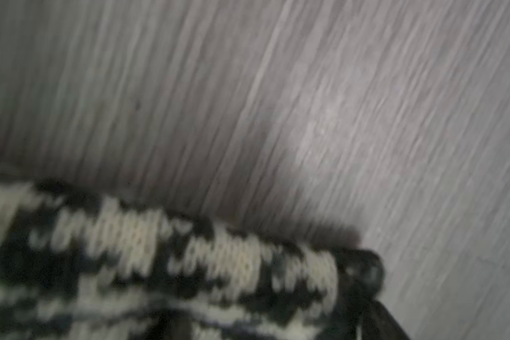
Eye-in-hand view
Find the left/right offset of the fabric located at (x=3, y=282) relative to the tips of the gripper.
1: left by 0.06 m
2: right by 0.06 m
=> 1
